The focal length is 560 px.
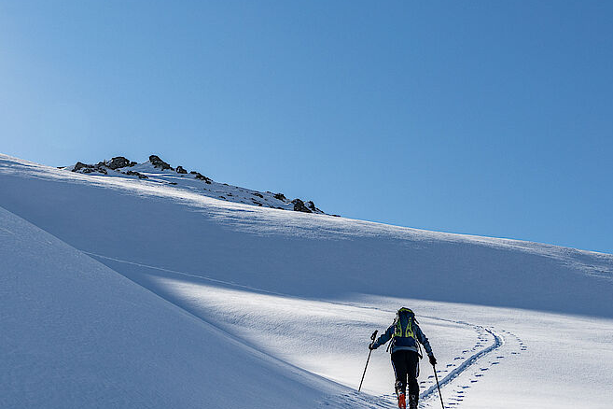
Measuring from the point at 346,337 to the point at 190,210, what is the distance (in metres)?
20.8

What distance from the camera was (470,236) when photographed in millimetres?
35841

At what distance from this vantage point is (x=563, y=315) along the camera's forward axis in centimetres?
2370

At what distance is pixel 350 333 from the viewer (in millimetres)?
15618

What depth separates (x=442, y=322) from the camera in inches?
774

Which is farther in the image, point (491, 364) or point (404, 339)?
point (491, 364)

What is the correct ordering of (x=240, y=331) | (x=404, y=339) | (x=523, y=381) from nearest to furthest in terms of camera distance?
(x=404, y=339)
(x=523, y=381)
(x=240, y=331)

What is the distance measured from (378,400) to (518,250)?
2473 cm

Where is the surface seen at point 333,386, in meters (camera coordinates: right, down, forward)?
(0.42, 3.18, 10.06)

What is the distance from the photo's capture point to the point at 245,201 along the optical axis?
5832 centimetres

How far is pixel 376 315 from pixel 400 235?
48.3ft

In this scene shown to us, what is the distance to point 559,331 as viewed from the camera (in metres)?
19.4

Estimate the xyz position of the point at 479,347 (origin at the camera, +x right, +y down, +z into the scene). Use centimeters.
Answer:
(449, 383, 1601)

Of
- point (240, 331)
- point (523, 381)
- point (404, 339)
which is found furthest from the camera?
point (240, 331)

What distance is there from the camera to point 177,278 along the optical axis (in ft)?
72.3

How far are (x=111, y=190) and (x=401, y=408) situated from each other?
31.2 metres

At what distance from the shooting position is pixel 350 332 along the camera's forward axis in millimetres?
15690

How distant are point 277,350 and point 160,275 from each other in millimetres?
9109

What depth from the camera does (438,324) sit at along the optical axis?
63.0 feet

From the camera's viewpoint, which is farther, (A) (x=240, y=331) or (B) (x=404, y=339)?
(A) (x=240, y=331)

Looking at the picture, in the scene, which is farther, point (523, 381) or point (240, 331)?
point (240, 331)

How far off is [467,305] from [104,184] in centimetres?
2603

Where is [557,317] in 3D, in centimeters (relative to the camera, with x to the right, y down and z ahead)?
(921, 420, 2290)
